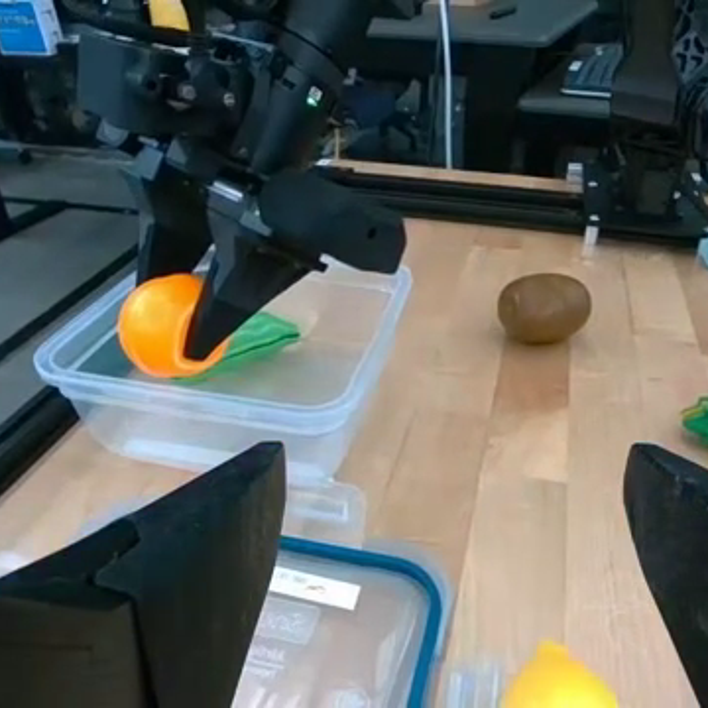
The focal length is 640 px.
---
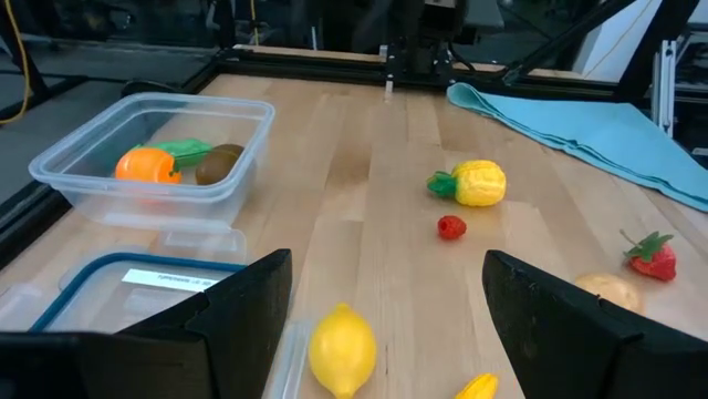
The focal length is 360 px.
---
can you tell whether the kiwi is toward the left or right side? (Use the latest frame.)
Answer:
Left
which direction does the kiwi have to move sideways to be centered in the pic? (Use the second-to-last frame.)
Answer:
Left
